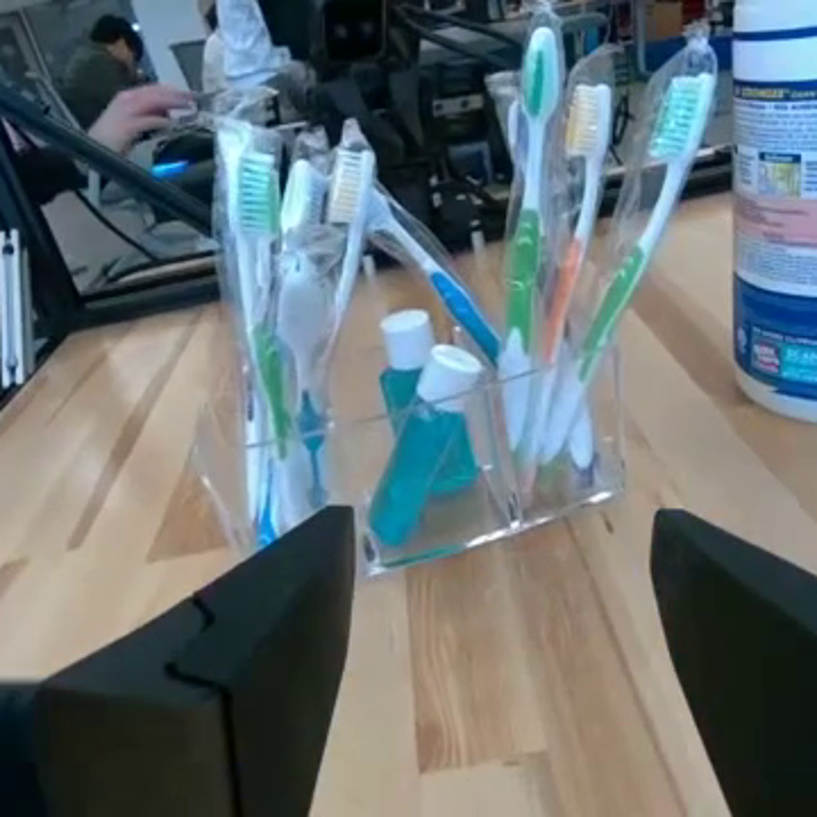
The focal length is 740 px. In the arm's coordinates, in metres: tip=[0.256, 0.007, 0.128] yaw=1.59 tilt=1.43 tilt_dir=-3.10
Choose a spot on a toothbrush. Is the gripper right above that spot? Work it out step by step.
Toothbrush: at (684, 116)
Spot straight below the gripper: below the picture
Error right in the picture ≈ 0.089 m
Error up in the picture ≈ 0.209 m
Picture right, in the arm's axes = (cos(yaw), sin(yaw)) = (cos(1.59), sin(1.59)) = (-0.019, 1.000)
Picture up, in the arm's axes = (-sin(yaw), cos(yaw)) = (-1.000, -0.019)
Move = error right * picture right + error up * picture up = 0.089 * (-0.019, 1.000) + 0.209 * (-1.000, -0.019) = (-0.211, 0.085) m
Goal = tip + move = (0.256, 0.007) + (-0.211, 0.085) = (0.045, 0.092) m
Distance to move = sqrt((-0.211)^2 + 0.085^2) = 0.227 m
Lined up (within 0.02 m)? 0.227 >= 0.02, so no
